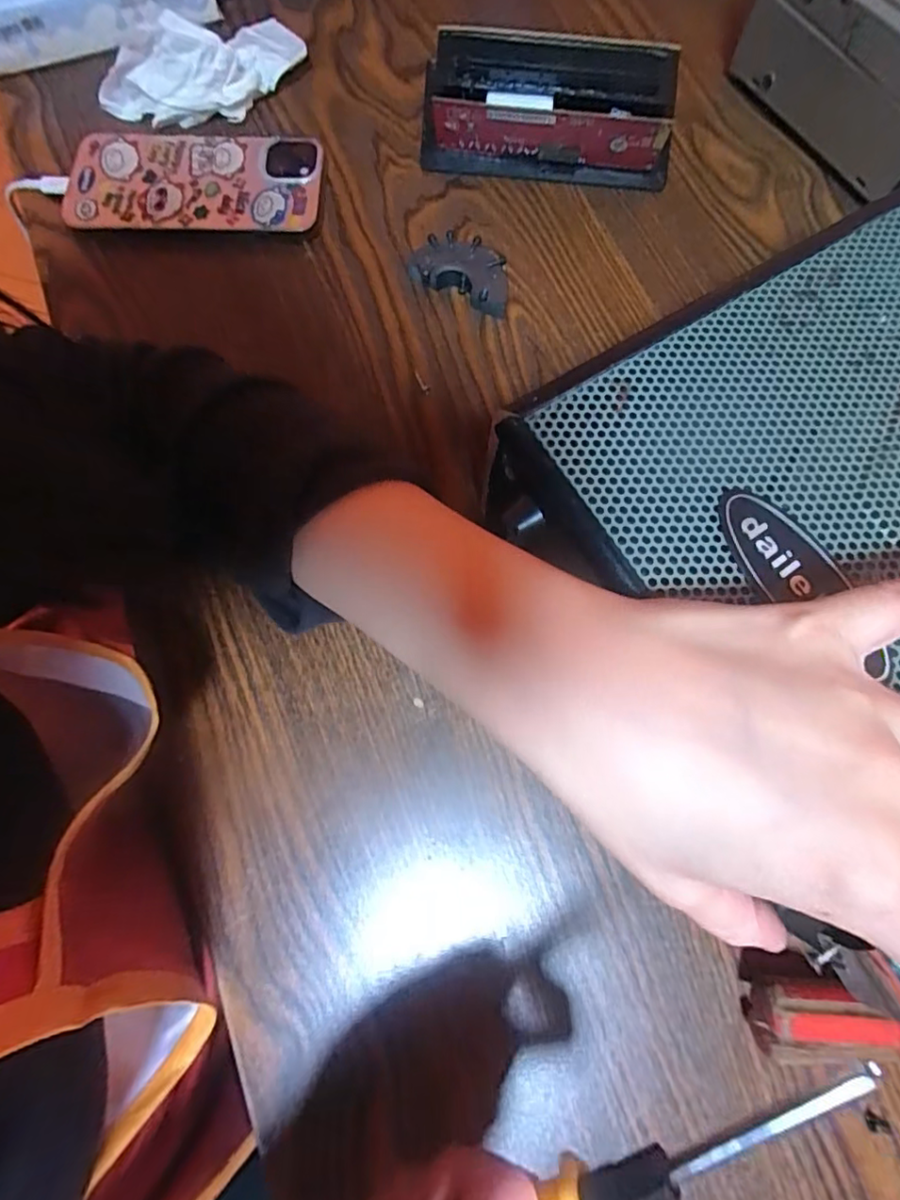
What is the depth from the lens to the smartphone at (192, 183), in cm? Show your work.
Opposite edges: (67, 180), (321, 186)
True size across the view ~ 15.2 cm
Size in pixels = sqrt((321 - 67)**2 + (186 - 180)**2) = 254 px
Focal length ~ 560 px
Depth = focal length * true size / size in pixels = 560 * 15.2 / 254 = 33.5 cm
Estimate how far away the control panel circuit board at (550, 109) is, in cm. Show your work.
Opposite edges: (424, 96), (674, 115)
True size across the view ~ 14.8 cm
Size in pixels = sqrt((674 - 424)**2 + (115 - 96)**2) = 251 px
Depth = focal length * true size / size in pixels = 560 * 14.8 / 251 = 33.0 cm
